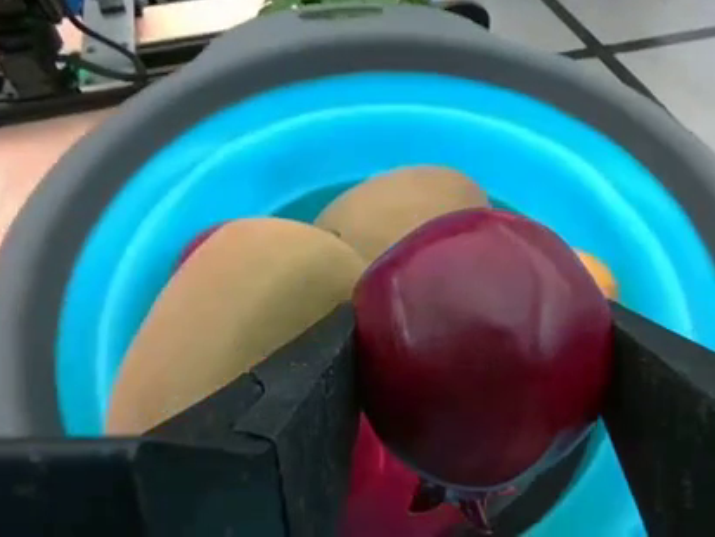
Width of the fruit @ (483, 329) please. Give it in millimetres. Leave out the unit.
43
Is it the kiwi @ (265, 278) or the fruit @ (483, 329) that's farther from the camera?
kiwi
